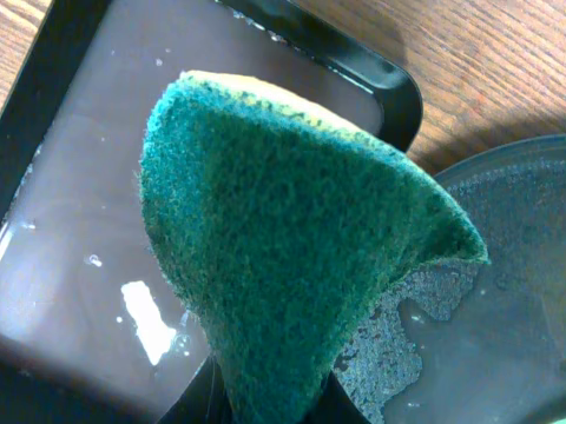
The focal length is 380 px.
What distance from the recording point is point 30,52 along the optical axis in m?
0.175

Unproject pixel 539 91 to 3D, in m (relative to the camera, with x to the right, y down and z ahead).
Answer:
(0.164, -0.078, 0.252)

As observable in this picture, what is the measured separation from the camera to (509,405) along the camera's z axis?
0.918ft

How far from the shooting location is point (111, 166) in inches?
8.76

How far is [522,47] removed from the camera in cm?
24.7

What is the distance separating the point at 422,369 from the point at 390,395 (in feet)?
0.093

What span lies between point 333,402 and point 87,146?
0.208 m

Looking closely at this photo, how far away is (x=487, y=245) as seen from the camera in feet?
0.850

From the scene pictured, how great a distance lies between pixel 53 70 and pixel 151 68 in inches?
2.01

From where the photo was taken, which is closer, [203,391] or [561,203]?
[203,391]

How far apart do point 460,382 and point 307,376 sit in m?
0.255

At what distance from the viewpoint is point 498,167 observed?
248 mm

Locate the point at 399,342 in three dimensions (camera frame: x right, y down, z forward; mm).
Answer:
(78, 88, 262)

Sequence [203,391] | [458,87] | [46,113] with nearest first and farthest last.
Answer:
[203,391] < [46,113] < [458,87]

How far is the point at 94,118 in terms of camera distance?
0.713 feet

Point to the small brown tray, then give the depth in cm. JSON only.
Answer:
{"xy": [61, 236], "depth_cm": 22.4}

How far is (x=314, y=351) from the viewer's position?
0.219ft

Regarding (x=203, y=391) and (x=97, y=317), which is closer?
(x=203, y=391)

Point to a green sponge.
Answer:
[285, 224]
